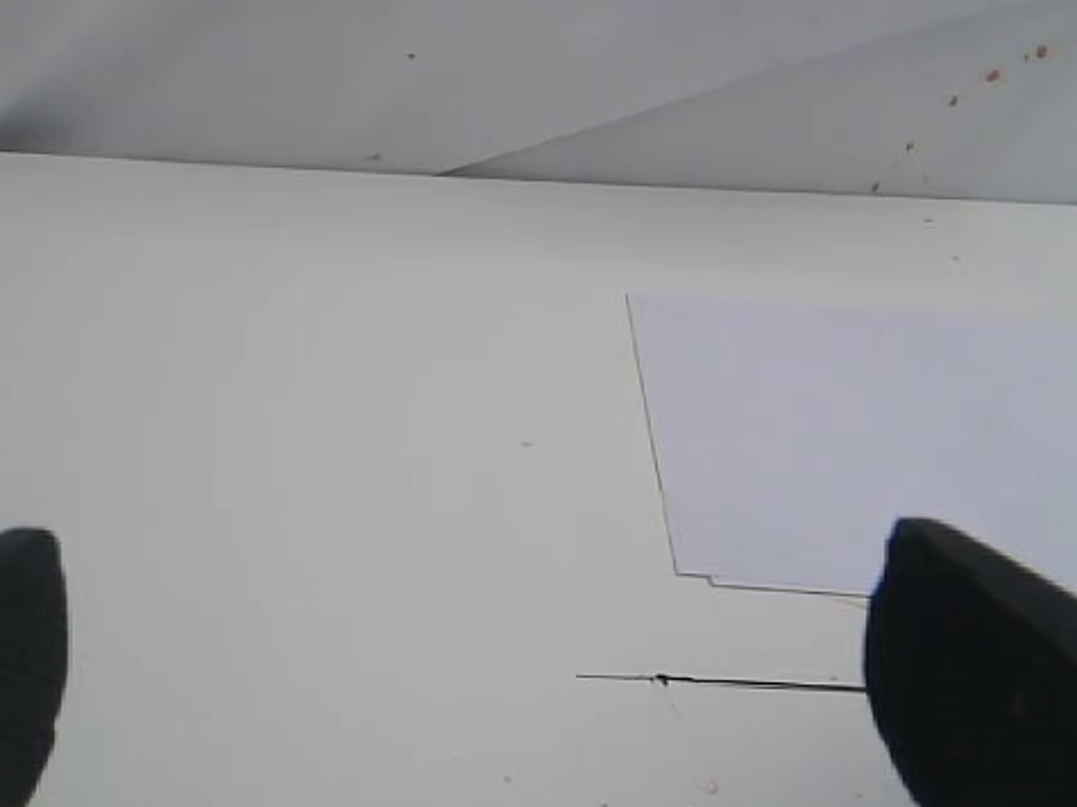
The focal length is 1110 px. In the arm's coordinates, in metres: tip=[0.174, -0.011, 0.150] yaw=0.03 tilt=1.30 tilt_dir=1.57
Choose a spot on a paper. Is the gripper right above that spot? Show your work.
Paper: at (808, 427)
Where the gripper would land: below the picture
Error right in the picture ~ 0.168 m
Error up in the picture ~ 0.297 m
Picture right, in the arm's axes = (cos(yaw), sin(yaw)) = (cos(0.03), sin(0.03)) = (1.000, 0.030)
Picture up, in the arm's axes = (-sin(yaw), cos(yaw)) = (-0.030, 1.000)
Move = error right * picture right + error up * picture up = 0.168 * (1.000, 0.030) + 0.297 * (-0.030, 1.000) = (0.159, 0.302) m
Goal = tip + move = (0.174, -0.011) + (0.159, 0.302) = (0.333, 0.291) m
Length of the move = sqrt(0.159**2 + 0.302**2) = 0.341 m
Lined up (within 0.02 m)? 0.341 >= 0.02, so no
